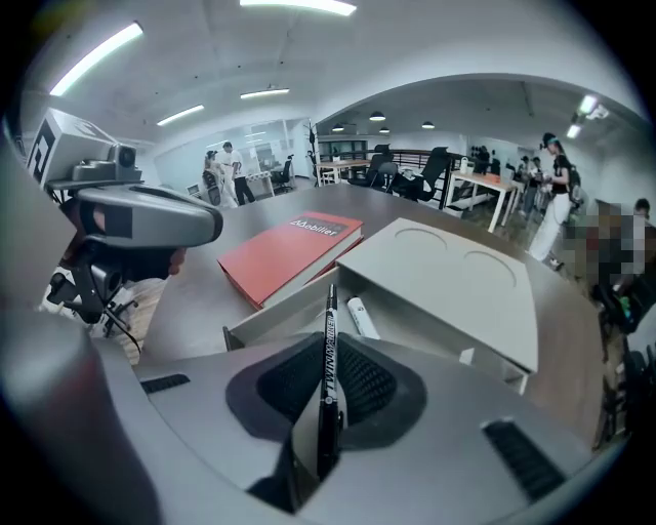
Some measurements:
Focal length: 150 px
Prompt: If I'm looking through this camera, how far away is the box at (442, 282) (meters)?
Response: approx. 0.145 metres

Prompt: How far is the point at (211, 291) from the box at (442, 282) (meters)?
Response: approx. 0.352 metres

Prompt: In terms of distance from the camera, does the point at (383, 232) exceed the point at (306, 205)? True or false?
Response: false

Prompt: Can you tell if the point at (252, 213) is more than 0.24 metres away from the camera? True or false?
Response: true

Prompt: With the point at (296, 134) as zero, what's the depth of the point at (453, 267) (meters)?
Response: approx. -4.199 metres

